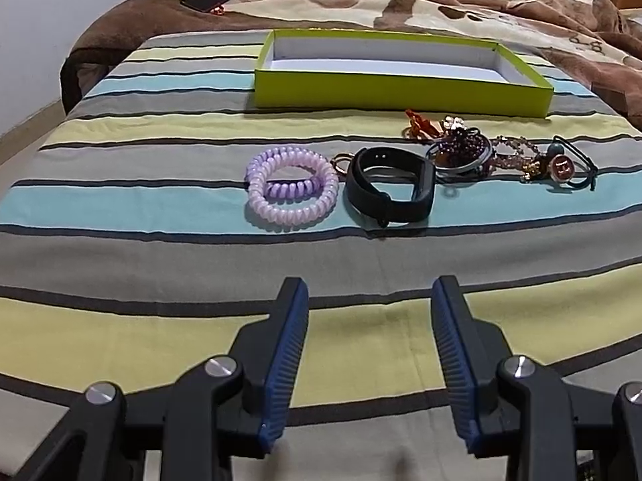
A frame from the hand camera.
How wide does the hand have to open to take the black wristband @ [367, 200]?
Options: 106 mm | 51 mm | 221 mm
51 mm
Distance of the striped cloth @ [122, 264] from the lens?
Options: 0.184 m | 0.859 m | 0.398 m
0.184 m
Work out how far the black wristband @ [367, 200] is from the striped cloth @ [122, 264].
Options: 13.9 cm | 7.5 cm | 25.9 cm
13.9 cm
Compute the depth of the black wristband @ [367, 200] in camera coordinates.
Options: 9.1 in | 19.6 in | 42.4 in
9.1 in
